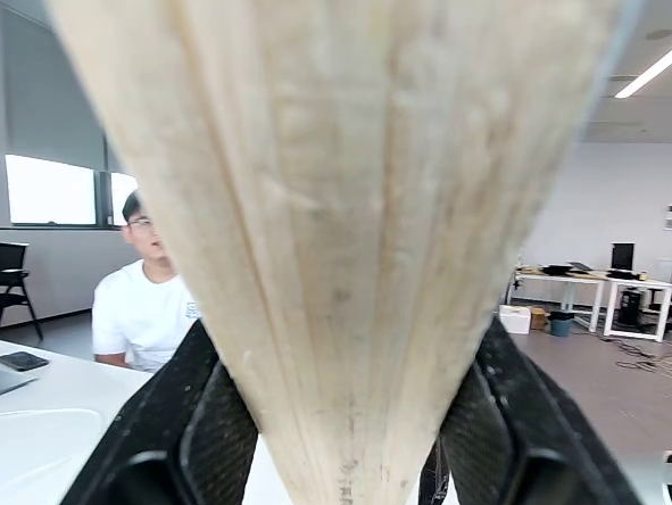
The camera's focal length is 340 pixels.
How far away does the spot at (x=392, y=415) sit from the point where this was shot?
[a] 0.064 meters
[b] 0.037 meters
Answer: a
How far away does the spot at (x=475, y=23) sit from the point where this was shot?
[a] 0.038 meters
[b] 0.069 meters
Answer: a
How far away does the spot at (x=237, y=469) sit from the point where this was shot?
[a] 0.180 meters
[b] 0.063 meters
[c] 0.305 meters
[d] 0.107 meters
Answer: b
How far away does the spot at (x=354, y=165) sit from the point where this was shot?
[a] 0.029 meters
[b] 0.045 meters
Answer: b
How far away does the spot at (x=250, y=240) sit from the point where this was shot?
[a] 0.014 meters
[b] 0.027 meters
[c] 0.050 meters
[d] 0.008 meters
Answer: c
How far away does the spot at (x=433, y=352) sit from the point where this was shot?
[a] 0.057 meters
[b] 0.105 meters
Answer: a
